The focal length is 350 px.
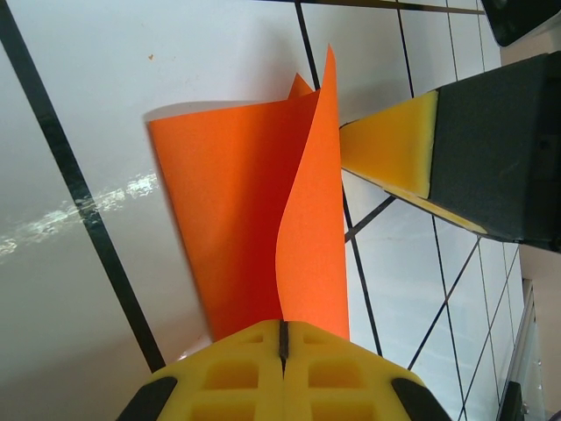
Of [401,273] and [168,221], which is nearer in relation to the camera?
[168,221]

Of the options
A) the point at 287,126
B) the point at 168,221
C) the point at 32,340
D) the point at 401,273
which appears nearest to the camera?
the point at 32,340

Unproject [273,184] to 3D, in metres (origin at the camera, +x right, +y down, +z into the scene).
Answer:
(-0.002, -0.009, 0.114)

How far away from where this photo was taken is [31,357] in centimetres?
7.0

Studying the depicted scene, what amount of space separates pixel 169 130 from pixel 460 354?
290 millimetres

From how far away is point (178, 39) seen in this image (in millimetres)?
95

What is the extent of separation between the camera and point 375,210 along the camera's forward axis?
177mm

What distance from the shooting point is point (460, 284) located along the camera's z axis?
27.9 centimetres

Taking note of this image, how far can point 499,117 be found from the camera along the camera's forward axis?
0.107m

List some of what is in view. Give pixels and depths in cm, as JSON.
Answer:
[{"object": "paper", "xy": [311, 238], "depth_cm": 11.3}]

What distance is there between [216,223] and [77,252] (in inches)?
1.44

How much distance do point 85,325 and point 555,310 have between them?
0.703m

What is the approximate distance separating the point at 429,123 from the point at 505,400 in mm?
434

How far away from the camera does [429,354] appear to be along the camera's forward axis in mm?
228

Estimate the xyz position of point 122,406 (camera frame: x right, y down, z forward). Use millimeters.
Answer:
(-38, 47, 83)

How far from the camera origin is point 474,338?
0.308m

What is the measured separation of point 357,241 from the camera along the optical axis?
162mm

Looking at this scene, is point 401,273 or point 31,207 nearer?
point 31,207
